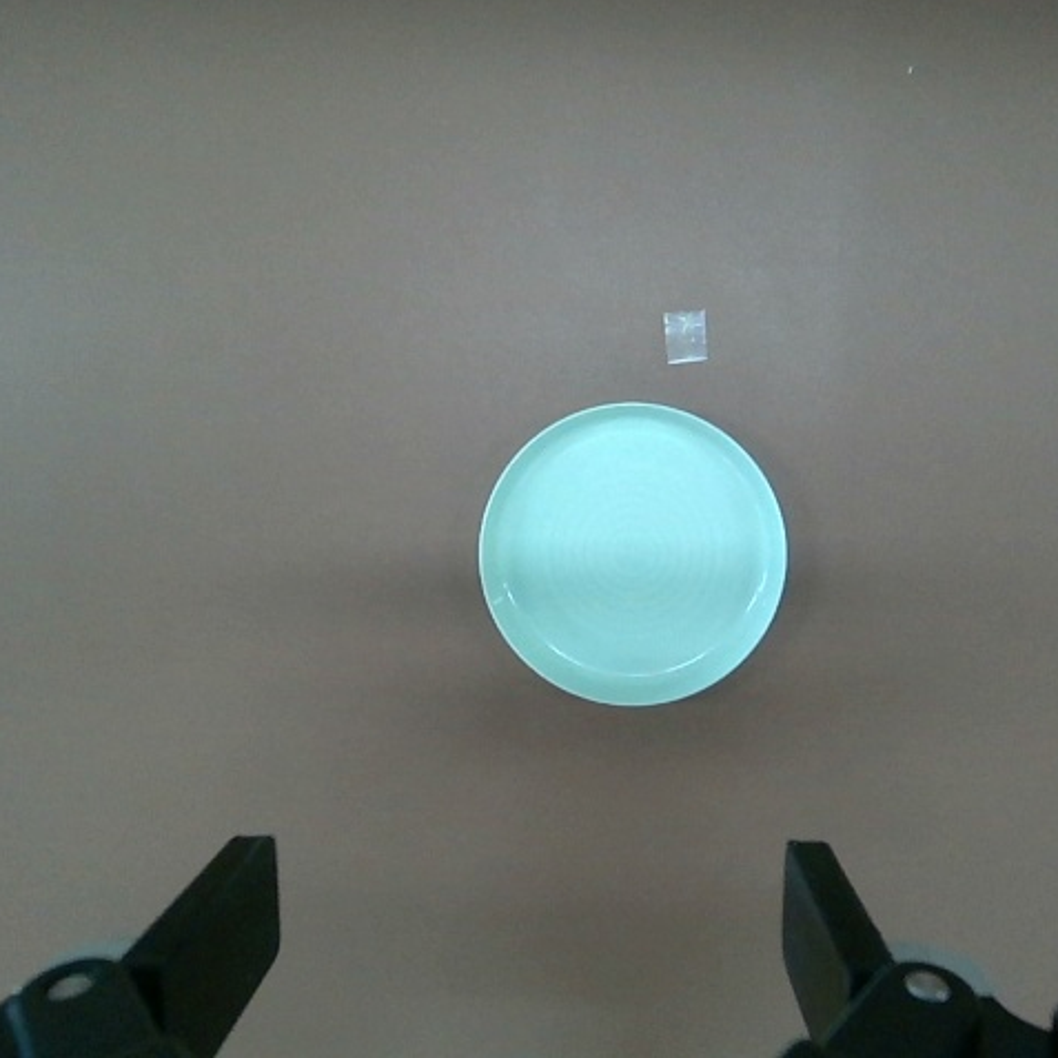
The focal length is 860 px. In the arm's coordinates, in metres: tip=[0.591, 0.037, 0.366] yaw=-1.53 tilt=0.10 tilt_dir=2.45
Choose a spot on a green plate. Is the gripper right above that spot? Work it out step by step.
Green plate: pixel (633, 546)
Where the gripper would land: (611, 538)
Error right in the image ≈ 0.014 m
Error up in the image ≈ -0.006 m
Image right, in the arm's axes = (cos(yaw), sin(yaw)) = (cos(-1.53), sin(-1.53)) = (0.041, -0.999)
Image up, in the arm's axes = (-sin(yaw), cos(yaw)) = (0.999, 0.041)
Move = error right · image right + error up · image up = 0.014 · (0.041, -0.999) + (-0.006) · (0.999, 0.041) = (-0.005, -0.014) m
Goal = tip + move = (0.591, 0.037) + (-0.005, -0.014) = (0.586, 0.023) m
Length of the move = √((-0.005)² + (-0.014)²) = 0.015 m
Lined up (within 0.02 m)? 0.015 < 0.02, so yes
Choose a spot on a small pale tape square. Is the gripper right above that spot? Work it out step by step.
Small pale tape square: pixel (686, 342)
Where the gripper would land: (611, 538)
Error right in the image ≈ 0.047 m
Error up in the image ≈ 0.116 m
Image right, in the arm's axes = (cos(yaw), sin(yaw)) = (cos(-1.53), sin(-1.53)) = (0.041, -0.999)
Image up, in the arm's axes = (-sin(yaw), cos(yaw)) = (0.999, 0.041)
Move = error right · image right + error up · image up = 0.047 · (0.041, -0.999) + 0.116 · (0.999, 0.041) = (0.118, -0.042) m
Goal = tip + move = (0.591, 0.037) + (0.118, -0.042) = (0.709, -0.005) m
Length of the move = √(0.118² + (-0.042)²) = 0.125 m
Lined up (within 0.02 m)? 0.125 ≥ 0.02, so no
